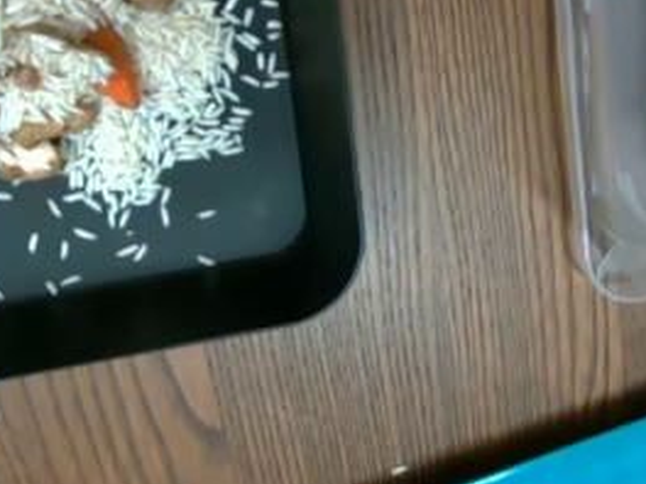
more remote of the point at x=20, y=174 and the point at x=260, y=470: the point at x=260, y=470
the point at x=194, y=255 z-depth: 10.6 inches
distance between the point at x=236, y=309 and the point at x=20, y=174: 3.0 inches
